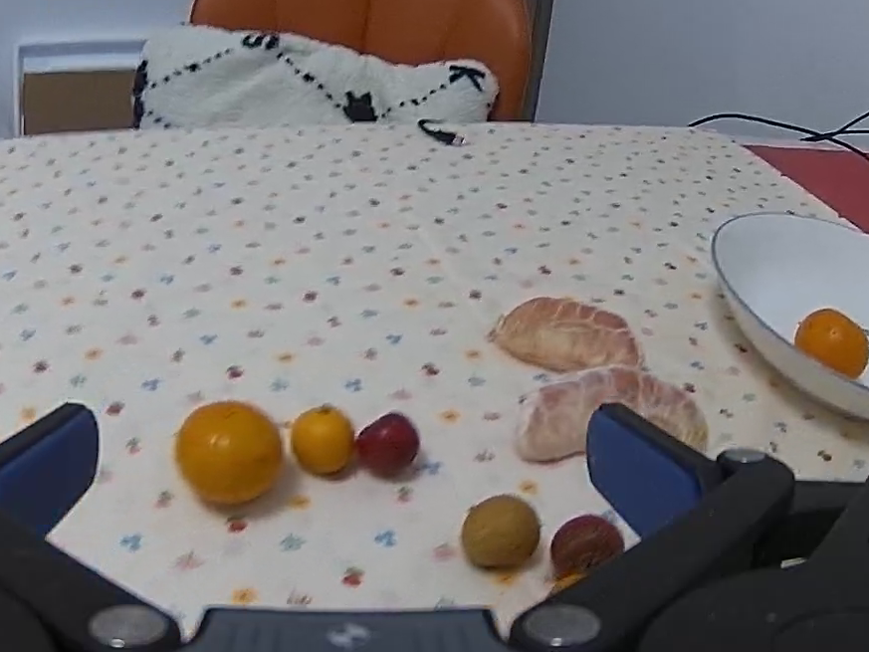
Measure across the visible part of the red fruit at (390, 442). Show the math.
True size ≈ 2.5 cm
Edge pixels: (365, 468), (411, 422)
Size in pixels = √((411 - 365)² + (468 - 422)²) = 65 px
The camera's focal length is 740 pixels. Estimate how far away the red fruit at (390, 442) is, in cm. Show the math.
Depth = focal length × true size / size in pixels = 740 × 2.5 / 65 = 28.5 cm
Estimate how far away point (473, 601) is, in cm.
22.5
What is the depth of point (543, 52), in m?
1.955
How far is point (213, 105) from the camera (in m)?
0.923
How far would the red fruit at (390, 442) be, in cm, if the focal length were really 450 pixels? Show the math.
Depth = focal length × true size / size in pixels = 450 × 2.5 / 65 = 17.3 cm
